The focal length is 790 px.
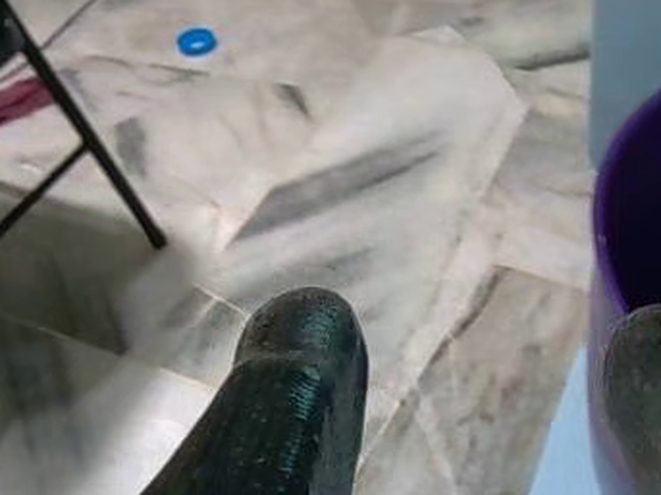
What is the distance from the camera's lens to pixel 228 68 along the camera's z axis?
1461 mm

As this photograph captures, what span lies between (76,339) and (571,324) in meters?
0.66

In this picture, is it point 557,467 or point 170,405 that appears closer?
point 557,467

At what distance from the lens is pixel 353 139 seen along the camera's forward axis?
4.215ft

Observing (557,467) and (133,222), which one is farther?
(133,222)

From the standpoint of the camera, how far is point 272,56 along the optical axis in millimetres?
1467

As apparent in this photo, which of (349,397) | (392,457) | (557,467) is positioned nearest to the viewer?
(349,397)

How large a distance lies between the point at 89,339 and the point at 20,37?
0.39m

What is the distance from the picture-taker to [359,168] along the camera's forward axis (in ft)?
4.06

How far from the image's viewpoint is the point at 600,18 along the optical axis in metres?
0.46

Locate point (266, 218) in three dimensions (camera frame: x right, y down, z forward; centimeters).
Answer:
(-9.3, -4.4, 119.1)

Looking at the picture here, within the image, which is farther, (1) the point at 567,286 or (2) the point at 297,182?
(2) the point at 297,182

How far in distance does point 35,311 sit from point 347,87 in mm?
619

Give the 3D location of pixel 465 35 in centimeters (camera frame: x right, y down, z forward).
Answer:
(25.1, -39.6, 143.9)

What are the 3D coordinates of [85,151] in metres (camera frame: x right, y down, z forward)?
(-0.313, -0.125, 1.061)

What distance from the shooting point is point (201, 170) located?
1284 millimetres

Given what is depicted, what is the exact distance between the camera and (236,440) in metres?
0.07

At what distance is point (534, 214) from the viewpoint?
112.0 centimetres

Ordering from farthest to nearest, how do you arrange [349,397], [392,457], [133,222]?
1. [133,222]
2. [392,457]
3. [349,397]

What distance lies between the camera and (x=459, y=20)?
147.4 centimetres

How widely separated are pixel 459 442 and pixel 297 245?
389 millimetres

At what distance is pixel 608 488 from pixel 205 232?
849 millimetres

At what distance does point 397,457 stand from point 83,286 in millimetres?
527
